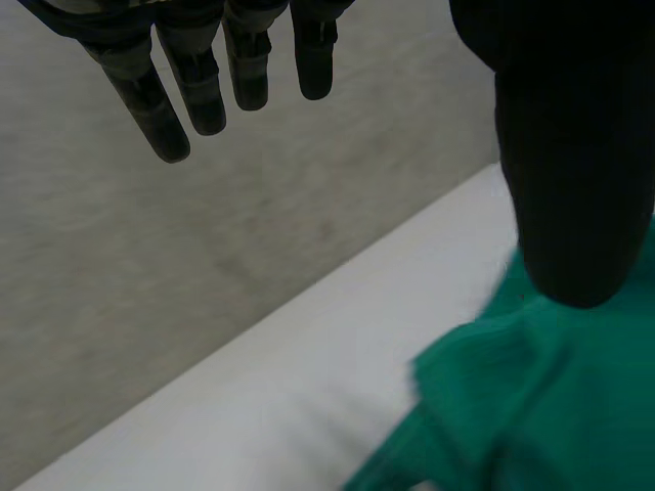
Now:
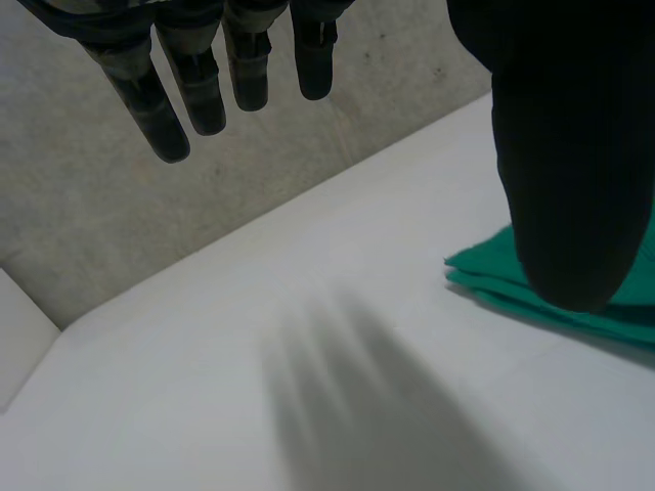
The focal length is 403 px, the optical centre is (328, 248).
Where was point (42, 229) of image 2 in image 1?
out of view
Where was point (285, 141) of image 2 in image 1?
[168, 313]
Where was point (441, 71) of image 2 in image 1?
[327, 227]
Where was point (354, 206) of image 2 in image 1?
[243, 385]
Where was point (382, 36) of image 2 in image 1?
[265, 201]
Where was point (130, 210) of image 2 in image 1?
out of view
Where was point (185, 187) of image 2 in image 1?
[42, 381]
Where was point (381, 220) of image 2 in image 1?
[269, 406]
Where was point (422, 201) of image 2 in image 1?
[312, 377]
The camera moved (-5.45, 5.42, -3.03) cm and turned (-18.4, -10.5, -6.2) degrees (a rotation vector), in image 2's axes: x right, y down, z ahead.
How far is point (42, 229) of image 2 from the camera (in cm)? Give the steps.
Same point in image 1: out of view, so can't triangulate
Depth ≈ 61.9 cm
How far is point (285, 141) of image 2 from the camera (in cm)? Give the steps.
Same point in image 1: (168, 313)
Lens distortion: small
With the camera's turn undone = (168, 313) rotated by (18.4, 10.5, 6.2) degrees = (249, 169)
Shift in x = 249 - 285 = -36 px
Pixels from centre = 249 - 328 = -79 px
Depth = (focal length × move right - pixels from centre × move ahead) / shift = (403 × (-5.45) - (-79) × (-3.03)) / (-36) = (-2196.35 - 239.37) / (-36) = -2435.72 / (-36) = 67.7 cm
